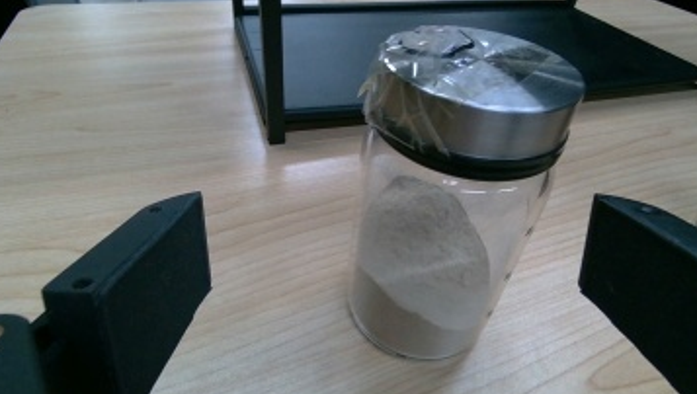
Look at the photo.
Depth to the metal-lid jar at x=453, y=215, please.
around 0.114 m
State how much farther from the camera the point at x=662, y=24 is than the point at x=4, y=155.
around 0.278 m
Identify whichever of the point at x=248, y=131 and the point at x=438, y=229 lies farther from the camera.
the point at x=248, y=131
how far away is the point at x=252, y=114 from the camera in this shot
around 0.285 m
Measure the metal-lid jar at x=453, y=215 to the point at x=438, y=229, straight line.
around 0.007 m
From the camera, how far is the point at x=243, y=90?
around 0.309 m
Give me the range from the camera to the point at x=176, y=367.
around 0.152 m
